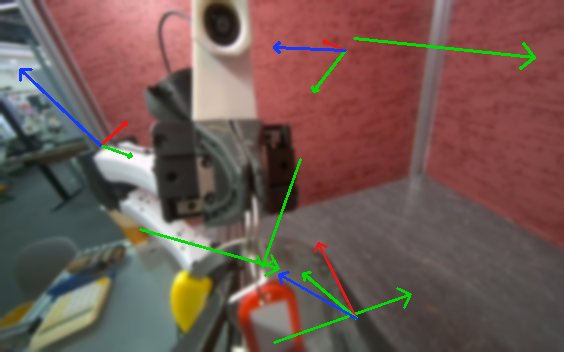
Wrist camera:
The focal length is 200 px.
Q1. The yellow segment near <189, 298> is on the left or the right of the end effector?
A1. left

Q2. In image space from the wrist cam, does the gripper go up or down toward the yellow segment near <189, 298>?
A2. down

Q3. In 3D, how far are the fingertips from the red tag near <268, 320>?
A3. 2.3 cm

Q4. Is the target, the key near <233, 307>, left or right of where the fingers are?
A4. left

